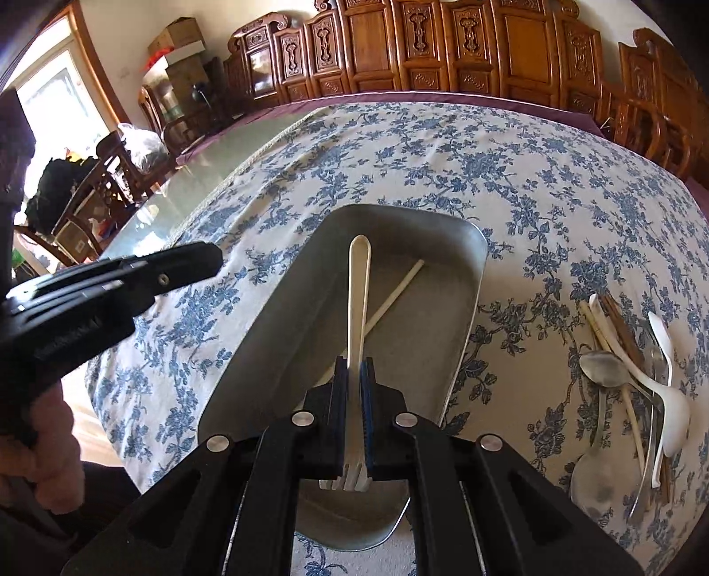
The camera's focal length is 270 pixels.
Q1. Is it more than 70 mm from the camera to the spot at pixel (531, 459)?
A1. yes

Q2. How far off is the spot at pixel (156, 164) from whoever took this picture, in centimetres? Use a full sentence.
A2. The depth of the spot at pixel (156, 164) is 122.6 cm.

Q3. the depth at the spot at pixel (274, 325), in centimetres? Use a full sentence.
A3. The spot at pixel (274, 325) appears at a camera distance of 17.9 cm.

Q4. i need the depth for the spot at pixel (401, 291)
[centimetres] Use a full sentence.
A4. The spot at pixel (401, 291) has a depth from the camera of 21.4 cm.

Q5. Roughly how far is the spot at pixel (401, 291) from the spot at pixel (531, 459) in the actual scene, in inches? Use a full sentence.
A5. The spot at pixel (531, 459) lies at a distance from the spot at pixel (401, 291) of about 6.3 in.

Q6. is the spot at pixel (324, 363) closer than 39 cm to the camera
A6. yes

